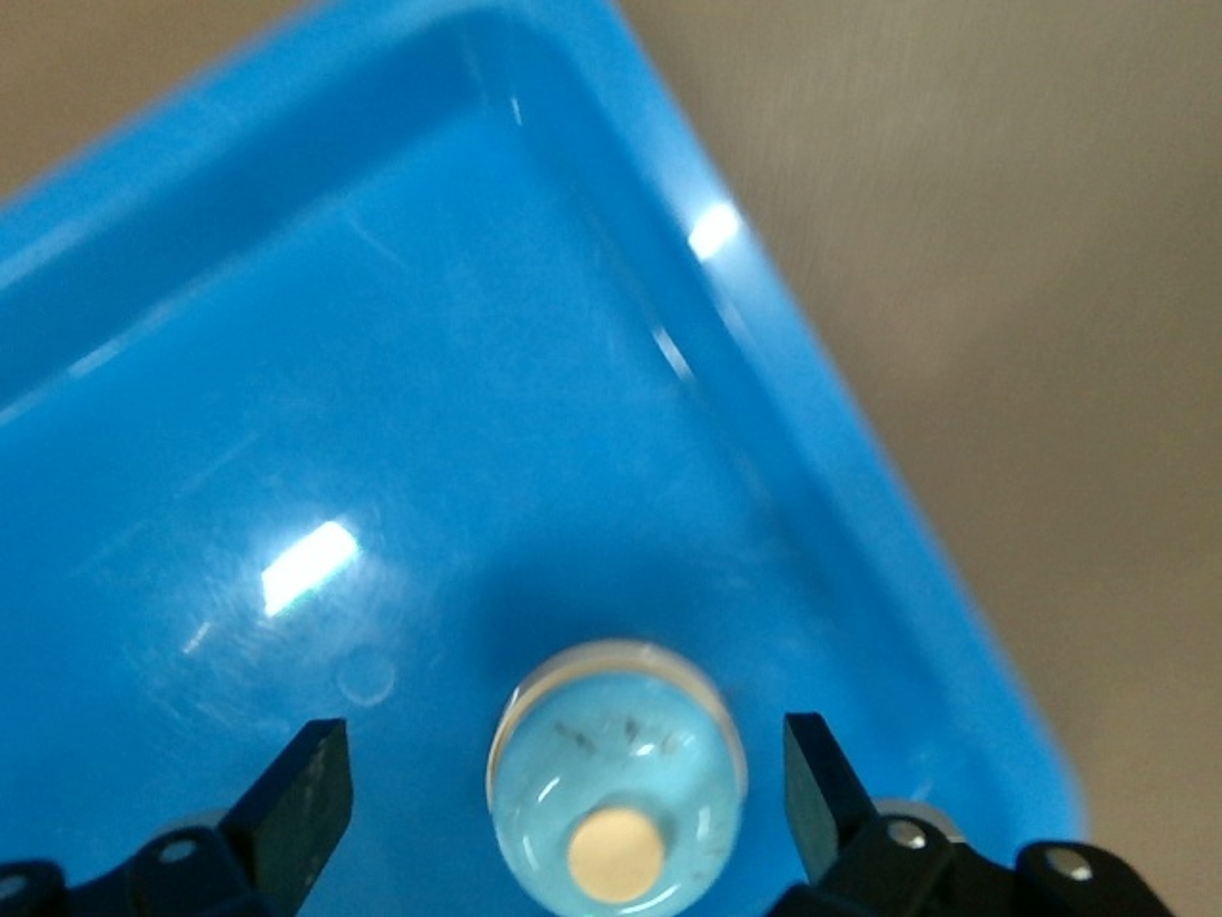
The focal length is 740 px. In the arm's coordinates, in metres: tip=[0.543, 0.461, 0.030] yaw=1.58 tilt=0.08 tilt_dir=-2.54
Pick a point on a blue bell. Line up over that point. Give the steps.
Blue bell: pixel (615, 776)
Going straight down, the gripper lands at: (566, 730)
Offset right in the picture ≈ 0.011 m
Offset up in the picture ≈ -0.006 m
Picture right, in the arm's axes = (cos(yaw), sin(yaw)) = (cos(1.58), sin(1.58)) = (-0.009, 1.000)
Picture up, in the arm's axes = (-sin(yaw), cos(yaw)) = (-1.000, -0.009)
Move = offset right × picture right + offset up × picture up = 0.011 × (-0.009, 1.000) + (-0.006) × (-1.000, -0.009) = (0.006, 0.011) m
Goal = tip + move = (0.543, 0.461) + (0.006, 0.011) = (0.549, 0.472) m
Length of the move = √(0.006² + 0.011²) = 0.013 m
Lined up before moving (within 0.02 m)? 0.013 < 0.02, so yes
